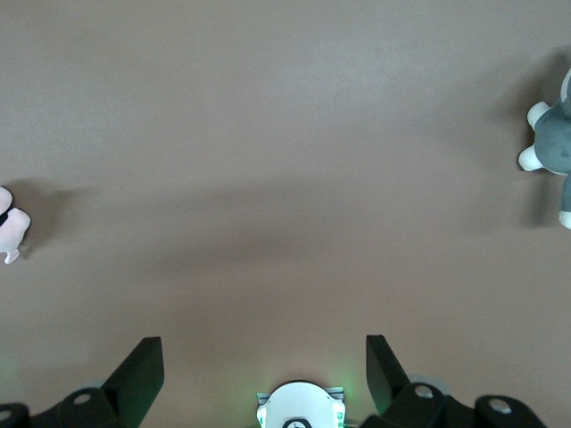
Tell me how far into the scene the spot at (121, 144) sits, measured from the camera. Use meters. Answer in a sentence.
The distance from the camera to the spot at (121, 144) is 0.613 meters.

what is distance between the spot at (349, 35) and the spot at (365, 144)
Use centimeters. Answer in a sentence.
The actual distance between the spot at (349, 35) and the spot at (365, 144) is close to 17.7 centimeters.

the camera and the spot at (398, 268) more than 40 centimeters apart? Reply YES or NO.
YES.

